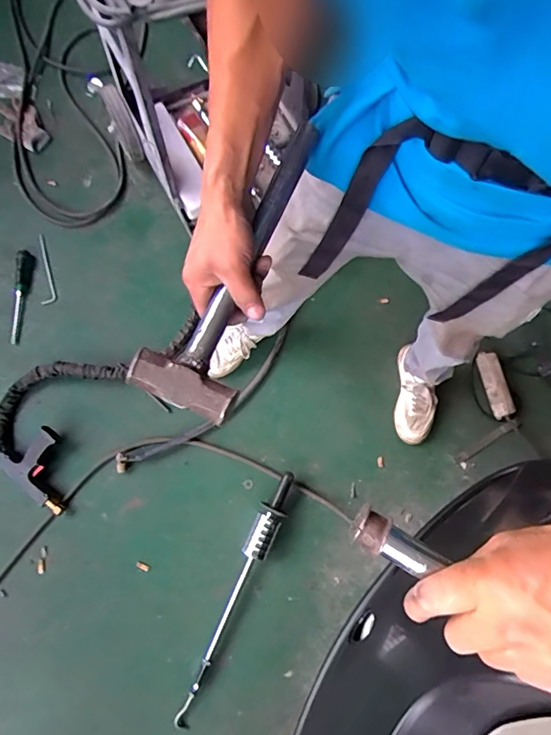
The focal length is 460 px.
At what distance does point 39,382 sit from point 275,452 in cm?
67.2

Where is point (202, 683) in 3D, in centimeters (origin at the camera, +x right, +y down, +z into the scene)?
(-17.6, 76.2, 110.2)

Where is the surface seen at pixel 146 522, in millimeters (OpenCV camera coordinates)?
(-335, 402, 1186)

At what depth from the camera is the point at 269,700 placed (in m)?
1.10

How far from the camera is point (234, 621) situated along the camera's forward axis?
1132 mm

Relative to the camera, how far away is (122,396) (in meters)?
1.20

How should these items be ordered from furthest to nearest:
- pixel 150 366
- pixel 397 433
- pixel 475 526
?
1. pixel 397 433
2. pixel 475 526
3. pixel 150 366

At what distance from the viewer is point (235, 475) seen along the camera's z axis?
120.6cm

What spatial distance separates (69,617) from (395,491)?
2.909 feet

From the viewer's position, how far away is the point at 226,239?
1.393 ft

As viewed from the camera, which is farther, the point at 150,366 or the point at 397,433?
the point at 397,433

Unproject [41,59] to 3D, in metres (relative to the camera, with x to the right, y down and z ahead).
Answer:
(-0.705, -0.925, 1.371)

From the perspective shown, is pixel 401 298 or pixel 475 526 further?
pixel 401 298

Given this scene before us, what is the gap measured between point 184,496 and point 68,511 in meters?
0.30

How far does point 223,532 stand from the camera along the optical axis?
3.845 ft

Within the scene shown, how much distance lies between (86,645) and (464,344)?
3.626 feet

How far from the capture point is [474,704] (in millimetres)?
464

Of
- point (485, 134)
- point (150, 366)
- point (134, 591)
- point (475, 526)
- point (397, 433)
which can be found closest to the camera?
point (485, 134)

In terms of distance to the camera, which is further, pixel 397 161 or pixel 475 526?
pixel 475 526

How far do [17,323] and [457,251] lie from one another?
1.18 meters

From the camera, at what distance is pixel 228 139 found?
16.32 inches

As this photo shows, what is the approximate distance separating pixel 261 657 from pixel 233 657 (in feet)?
0.23

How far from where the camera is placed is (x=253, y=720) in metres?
1.09
